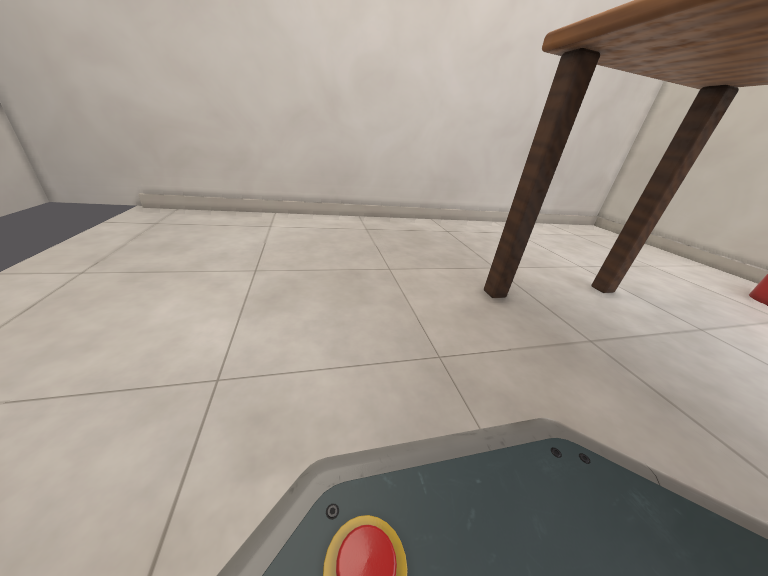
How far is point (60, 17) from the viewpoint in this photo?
42.56 inches

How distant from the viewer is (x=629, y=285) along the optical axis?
122.1 centimetres

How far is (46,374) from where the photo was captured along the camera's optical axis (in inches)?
20.81

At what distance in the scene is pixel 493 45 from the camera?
58.06 inches

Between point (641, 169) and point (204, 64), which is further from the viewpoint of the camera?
point (641, 169)

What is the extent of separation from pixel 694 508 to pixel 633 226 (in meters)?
1.126

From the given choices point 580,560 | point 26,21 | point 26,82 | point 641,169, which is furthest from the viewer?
point 641,169

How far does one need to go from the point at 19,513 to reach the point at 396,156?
1.778 meters

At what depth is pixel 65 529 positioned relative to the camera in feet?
1.125

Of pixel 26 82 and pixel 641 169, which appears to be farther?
pixel 641 169

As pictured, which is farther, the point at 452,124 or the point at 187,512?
the point at 452,124

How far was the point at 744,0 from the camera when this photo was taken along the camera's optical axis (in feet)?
1.303

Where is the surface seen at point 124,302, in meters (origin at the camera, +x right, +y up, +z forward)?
(-0.712, -0.040, 0.743)

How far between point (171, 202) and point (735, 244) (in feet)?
10.252

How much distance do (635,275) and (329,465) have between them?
172.5 cm

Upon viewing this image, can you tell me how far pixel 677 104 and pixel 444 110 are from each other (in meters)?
1.551

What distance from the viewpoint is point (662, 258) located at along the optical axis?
163.6cm

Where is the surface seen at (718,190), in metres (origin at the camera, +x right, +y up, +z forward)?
(1.951, 0.569, 1.578)

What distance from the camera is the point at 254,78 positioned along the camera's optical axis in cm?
131.1

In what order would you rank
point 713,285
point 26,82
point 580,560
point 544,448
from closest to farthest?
point 580,560 → point 544,448 → point 26,82 → point 713,285

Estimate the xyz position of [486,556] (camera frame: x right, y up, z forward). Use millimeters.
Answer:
(62, -163, 165)

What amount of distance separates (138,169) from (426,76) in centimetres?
158.4

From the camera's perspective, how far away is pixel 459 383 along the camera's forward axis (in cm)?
61.9
